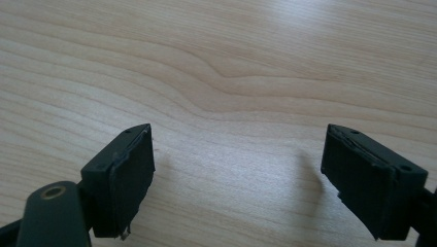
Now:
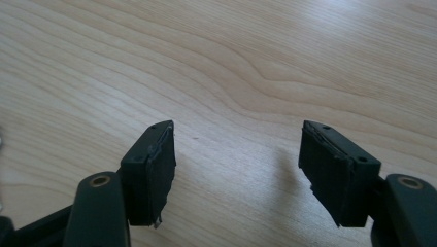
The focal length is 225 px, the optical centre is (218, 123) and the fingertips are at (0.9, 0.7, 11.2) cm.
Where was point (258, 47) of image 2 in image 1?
[213, 46]
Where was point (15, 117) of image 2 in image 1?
out of view
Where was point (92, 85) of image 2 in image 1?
[38, 109]
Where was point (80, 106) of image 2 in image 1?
[26, 133]
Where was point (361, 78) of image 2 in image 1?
[323, 64]
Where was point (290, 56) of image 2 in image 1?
[247, 50]
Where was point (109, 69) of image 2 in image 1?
[57, 89]
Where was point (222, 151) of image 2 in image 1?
[186, 159]
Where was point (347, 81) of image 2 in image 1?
[308, 68]
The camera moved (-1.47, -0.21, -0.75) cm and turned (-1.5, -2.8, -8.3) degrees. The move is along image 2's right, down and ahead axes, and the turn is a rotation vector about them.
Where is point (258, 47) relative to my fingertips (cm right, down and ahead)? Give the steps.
Same point in image 1: (213, 46)
Lens distortion: small
With the camera's turn undone = (213, 46) rotated by (1.5, 2.8, 8.3) degrees = (236, 40)
Parallax in x = 236 - 258 = -22 px
Pixels from centre = 236 - 218 = 18 px
Depth = (focal length * move right - pixels from centre * move ahead) / parallax = (225 * (-1.47) - 18 * (-0.75)) / (-22) = (-330.75 - (-13.5)) / (-22) = -317.25 / (-22) = 14.4 cm
Right of the camera = (x - centre x) * depth / focal length = (258 - 218) * 14.4 / 225 = 2.6 cm
Down from the camera = (y - centre y) * depth / focal length = (47 - 123) * 14.4 / 225 = -4.9 cm
Offset = (right, down, depth) - fingertips = (2.6, -4.9, 14.4) - (0.9, 0.7, 11.2) = (1.7, -5.6, 3.2) cm
Between the fingers? no
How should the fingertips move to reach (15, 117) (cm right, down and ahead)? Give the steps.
Same point in image 1: out of view, so can't triangulate
Depth by eye ≈ 12.8 cm
Right of the camera ≈ -11.7 cm
Down from the camera ≈ -0.3 cm
Offset = (right, down, depth) - fingertips = (-11.7, -0.3, 12.8) - (0.9, 0.7, 11.2) = (-12.6, -1.0, 1.6) cm
Between the fingers? no
